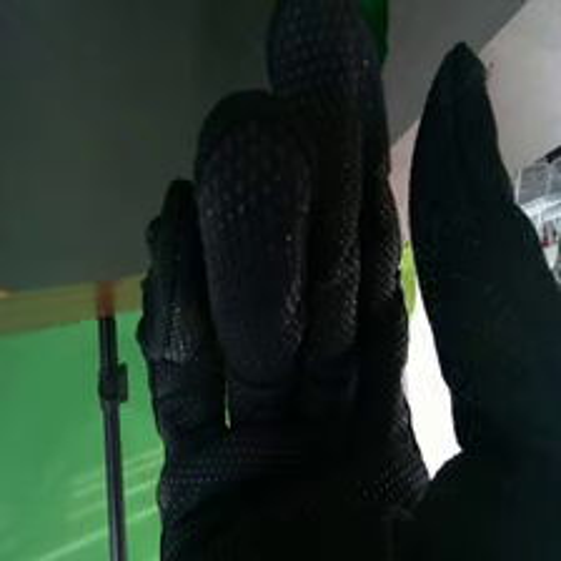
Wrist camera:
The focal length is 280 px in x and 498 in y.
1. In this picture, how far from the camera is the spot at x=71, y=341 in cm?
Approx. 106.8 cm
2. What's the distance between the spot at x=31, y=409 and the spot at x=58, y=482 in cm?
Approx. 17.5 cm
3. Camera-to-spot at x=141, y=444 range in cm?
Approx. 111.9 cm
4. Quick check: how far is the spot at x=43, y=411 from the spot at x=71, y=341 in cm?
Approx. 15.8 cm
5. How far is the spot at x=13, y=354 to the spot at x=96, y=346 in cm?
Approx. 24.8 cm
